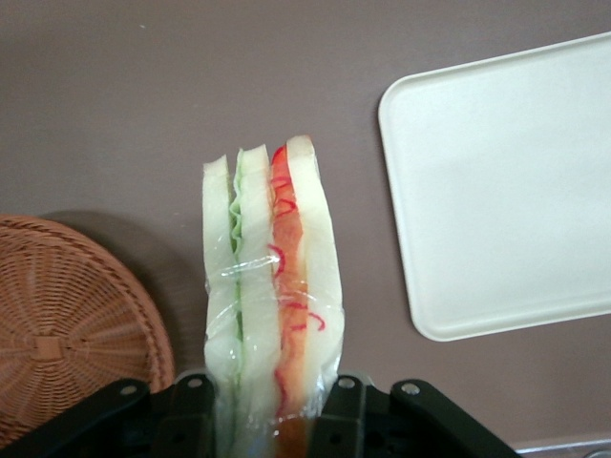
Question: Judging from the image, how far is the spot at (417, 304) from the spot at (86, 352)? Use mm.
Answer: 353 mm

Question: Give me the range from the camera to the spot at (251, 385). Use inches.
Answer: 4.5 in

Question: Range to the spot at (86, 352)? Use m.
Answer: 0.391 m

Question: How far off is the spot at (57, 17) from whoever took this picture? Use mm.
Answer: 357 mm

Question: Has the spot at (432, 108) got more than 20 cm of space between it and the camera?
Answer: Yes

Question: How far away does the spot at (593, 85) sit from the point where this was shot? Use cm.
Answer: 34.6 cm

